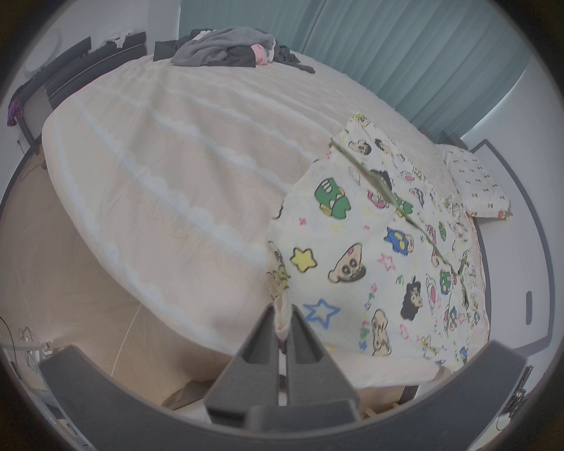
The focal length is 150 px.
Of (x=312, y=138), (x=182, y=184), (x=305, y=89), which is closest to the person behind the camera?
(x=182, y=184)

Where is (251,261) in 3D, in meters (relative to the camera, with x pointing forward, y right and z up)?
(0.117, -0.023, -0.028)

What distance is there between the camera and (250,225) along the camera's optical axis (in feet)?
0.419

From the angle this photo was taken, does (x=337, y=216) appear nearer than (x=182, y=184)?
No

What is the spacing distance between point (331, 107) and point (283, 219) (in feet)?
1.144

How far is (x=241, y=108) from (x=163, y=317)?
0.279m

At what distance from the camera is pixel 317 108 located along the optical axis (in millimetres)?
272

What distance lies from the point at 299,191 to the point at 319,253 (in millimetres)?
67

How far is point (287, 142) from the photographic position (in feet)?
0.623

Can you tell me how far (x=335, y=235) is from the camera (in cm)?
13.9

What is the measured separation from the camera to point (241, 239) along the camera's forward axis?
0.397 feet

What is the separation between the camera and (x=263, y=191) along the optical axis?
0.145m

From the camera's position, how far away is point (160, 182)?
115mm

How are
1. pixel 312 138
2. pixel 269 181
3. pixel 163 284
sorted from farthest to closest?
pixel 312 138 > pixel 269 181 > pixel 163 284

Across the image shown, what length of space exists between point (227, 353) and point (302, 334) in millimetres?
78

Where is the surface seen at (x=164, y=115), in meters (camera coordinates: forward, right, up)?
(0.148, -0.161, 0.152)

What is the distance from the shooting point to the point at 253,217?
0.131 m

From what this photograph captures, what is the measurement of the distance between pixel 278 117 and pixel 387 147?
0.851ft

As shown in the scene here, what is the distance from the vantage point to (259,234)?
0.127 meters

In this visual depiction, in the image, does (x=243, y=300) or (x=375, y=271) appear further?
(x=375, y=271)

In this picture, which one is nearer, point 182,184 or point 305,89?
point 182,184

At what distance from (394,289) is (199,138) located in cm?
27.8

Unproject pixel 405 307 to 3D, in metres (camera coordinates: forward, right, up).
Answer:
(0.136, 0.150, -0.098)
